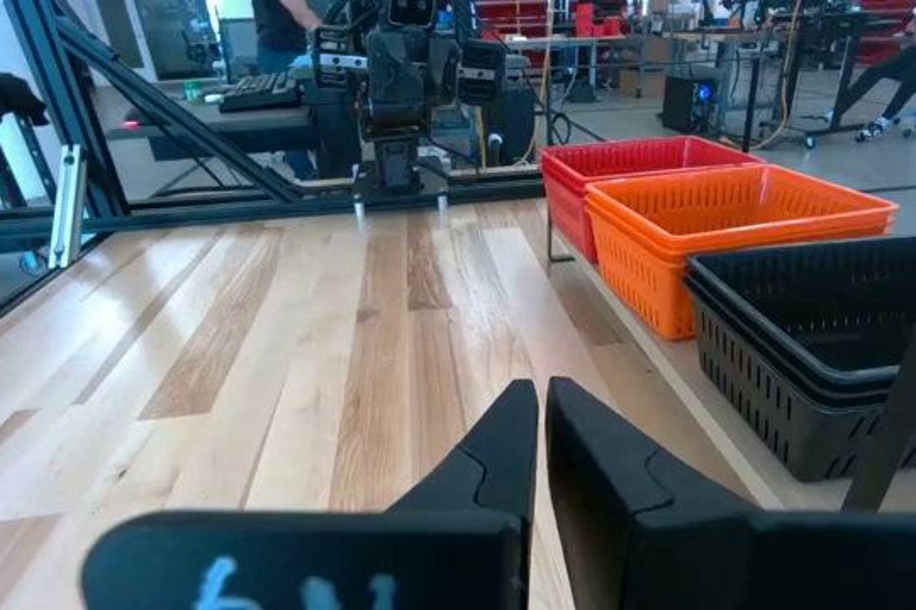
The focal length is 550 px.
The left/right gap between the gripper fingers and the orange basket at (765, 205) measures 8.4 inches right.
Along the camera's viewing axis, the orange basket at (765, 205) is 17.3 inches out.
